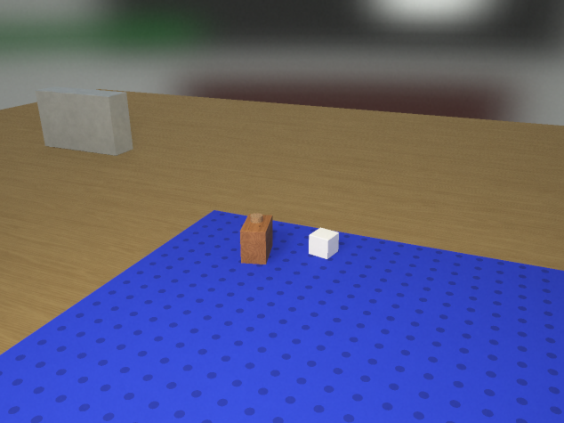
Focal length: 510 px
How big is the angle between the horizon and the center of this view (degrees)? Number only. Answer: 22
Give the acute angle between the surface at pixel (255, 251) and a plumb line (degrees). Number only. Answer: 0
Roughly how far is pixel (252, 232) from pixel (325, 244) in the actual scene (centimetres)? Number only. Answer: 12.9
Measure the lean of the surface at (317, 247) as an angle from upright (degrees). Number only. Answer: 0
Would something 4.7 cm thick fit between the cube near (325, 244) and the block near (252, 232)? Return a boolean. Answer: True
